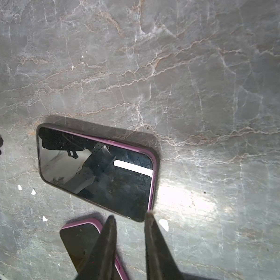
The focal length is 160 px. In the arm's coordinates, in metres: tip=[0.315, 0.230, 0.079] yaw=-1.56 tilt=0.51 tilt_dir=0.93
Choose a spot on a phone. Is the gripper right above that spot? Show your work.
Phone: pixel (97, 169)
Going straight down, the gripper lands at: (153, 181)
Offset right in the picture ≈ -0.061 m
Offset up in the picture ≈ 0.002 m
Picture right, in the arm's axes = (cos(yaw), sin(yaw)) = (cos(-1.56), sin(-1.56)) = (0.011, -1.000)
Picture up, in the arm's axes = (-sin(yaw), cos(yaw)) = (1.000, 0.011)
Move = offset right × picture right + offset up × picture up = -0.061 × (0.011, -1.000) + 0.002 × (1.000, 0.011) = (0.001, 0.061) m
Goal = tip + move = (0.315, 0.230) + (0.001, 0.061) = (0.316, 0.291) m
Distance to move = √(0.001² + 0.061²) = 0.061 m
Lined up (within 0.02 m)? 0.061 ≥ 0.02, so no
